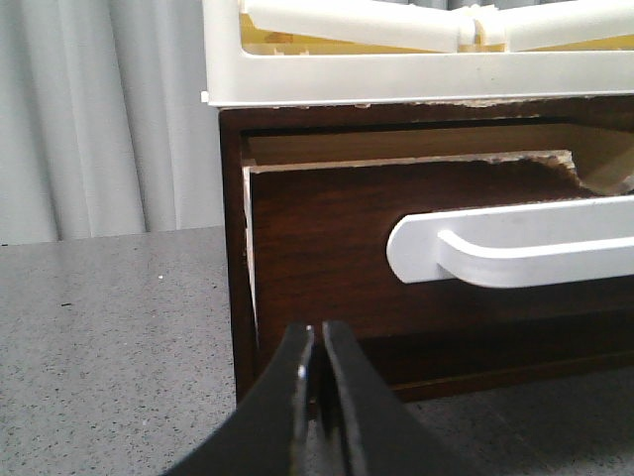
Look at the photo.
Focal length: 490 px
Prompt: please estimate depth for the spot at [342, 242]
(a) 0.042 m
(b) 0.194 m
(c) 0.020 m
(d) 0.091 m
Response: (b)

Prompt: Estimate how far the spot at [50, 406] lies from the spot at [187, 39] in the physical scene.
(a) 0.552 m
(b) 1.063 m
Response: (a)

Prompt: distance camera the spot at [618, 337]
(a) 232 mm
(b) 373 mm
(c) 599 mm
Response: (b)

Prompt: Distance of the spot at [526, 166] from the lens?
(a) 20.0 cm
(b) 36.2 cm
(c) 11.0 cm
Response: (a)

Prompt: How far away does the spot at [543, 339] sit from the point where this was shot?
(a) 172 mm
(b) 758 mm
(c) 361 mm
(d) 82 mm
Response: (c)

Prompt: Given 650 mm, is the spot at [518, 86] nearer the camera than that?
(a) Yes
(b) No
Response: (a)

